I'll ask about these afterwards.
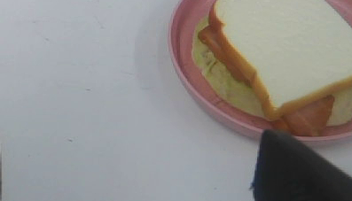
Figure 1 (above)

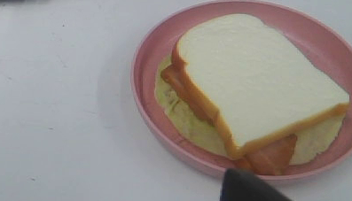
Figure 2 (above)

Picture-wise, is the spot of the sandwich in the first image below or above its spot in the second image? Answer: Above
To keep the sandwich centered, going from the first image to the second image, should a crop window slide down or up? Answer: Down
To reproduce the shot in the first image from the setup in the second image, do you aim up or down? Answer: Down
